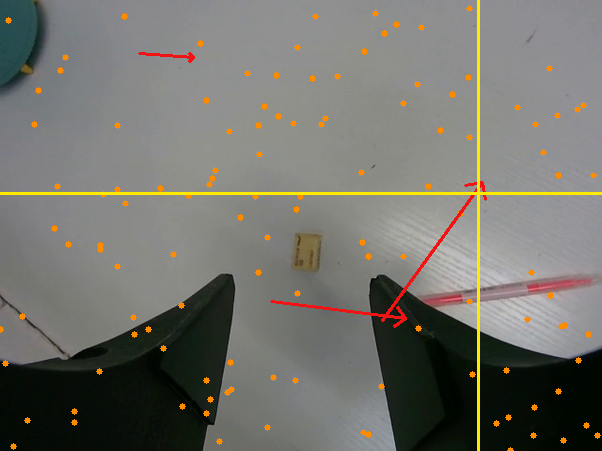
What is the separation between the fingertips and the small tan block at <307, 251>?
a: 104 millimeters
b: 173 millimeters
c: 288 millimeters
b

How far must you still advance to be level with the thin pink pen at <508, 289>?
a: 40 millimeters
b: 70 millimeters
b

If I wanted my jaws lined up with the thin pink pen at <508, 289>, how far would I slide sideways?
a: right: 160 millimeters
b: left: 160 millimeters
a

